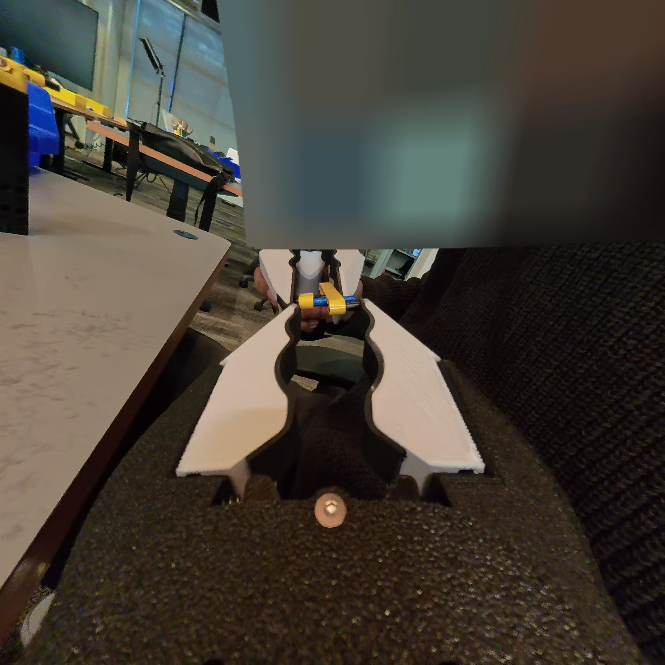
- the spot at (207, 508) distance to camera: 5.6 cm
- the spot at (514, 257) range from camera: 20.0 cm
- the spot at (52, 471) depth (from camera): 10.3 cm
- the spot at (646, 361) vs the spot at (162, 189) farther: The spot at (162, 189)
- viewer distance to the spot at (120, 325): 18.9 cm
